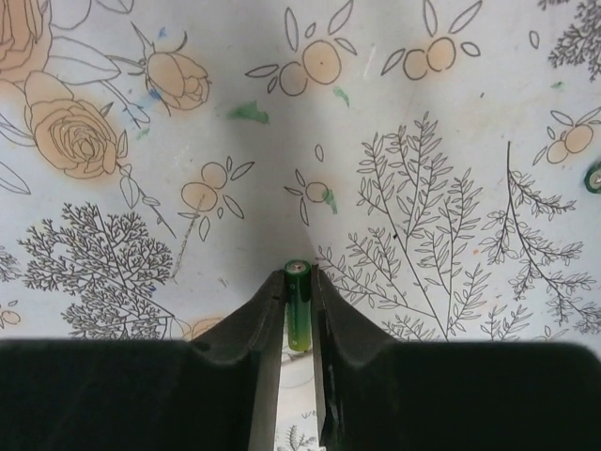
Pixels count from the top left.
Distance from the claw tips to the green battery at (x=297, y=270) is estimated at 0.8 centimetres.
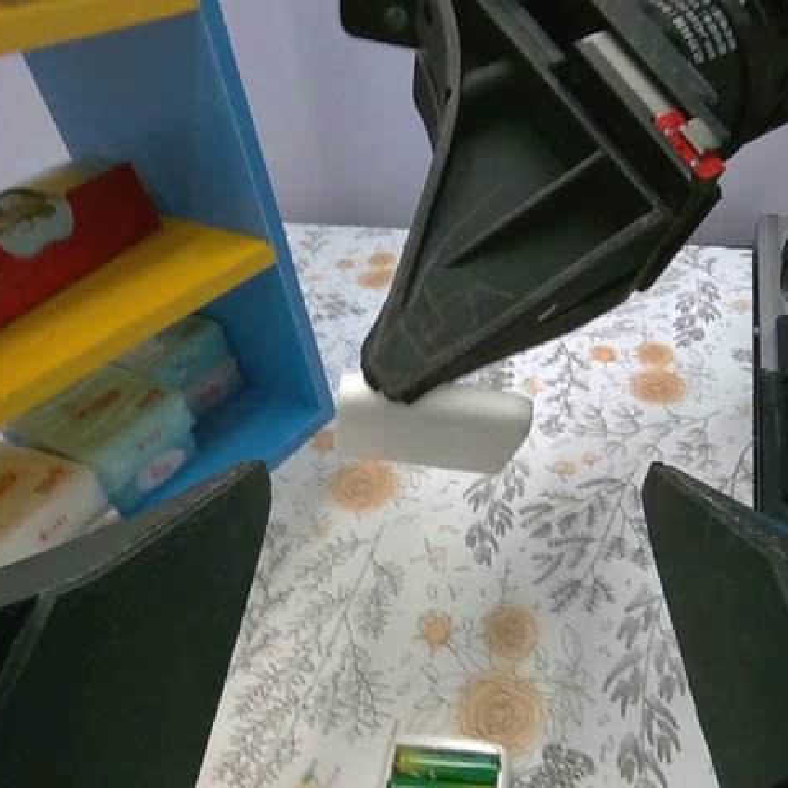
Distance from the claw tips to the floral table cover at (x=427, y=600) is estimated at 21.5 centimetres.
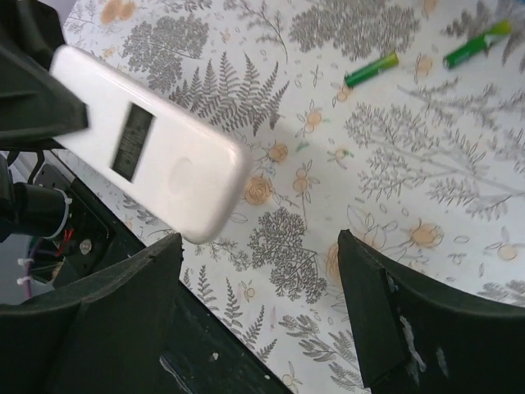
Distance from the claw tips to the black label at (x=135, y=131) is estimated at 8.0 centimetres.
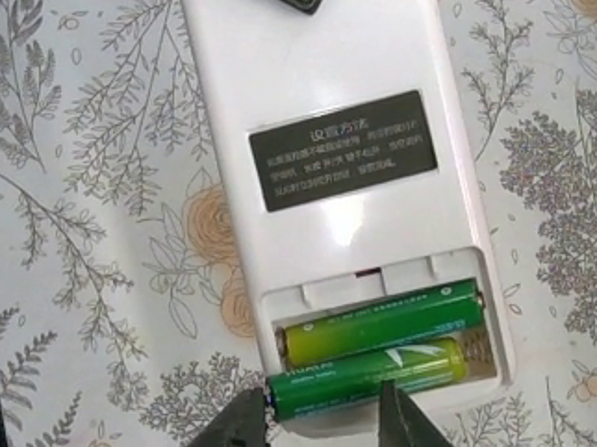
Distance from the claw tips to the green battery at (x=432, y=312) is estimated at 3.0 centimetres.
